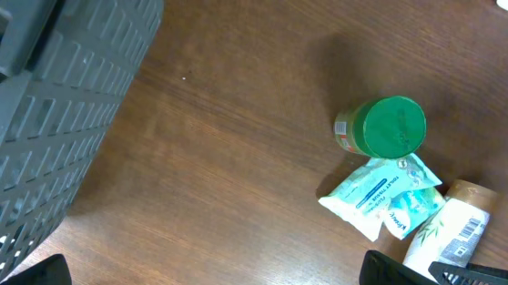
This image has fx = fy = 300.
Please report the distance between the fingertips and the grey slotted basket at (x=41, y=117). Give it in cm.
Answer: 15.2 centimetres from the fingertips.
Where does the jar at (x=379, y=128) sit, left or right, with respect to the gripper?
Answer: Right for the jar at (x=379, y=128).
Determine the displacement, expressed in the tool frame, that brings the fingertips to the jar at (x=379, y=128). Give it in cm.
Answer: It's 16.7 centimetres to the right, 2.9 centimetres down and 22.0 centimetres forward.
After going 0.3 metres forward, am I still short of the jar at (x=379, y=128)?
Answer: Nope.
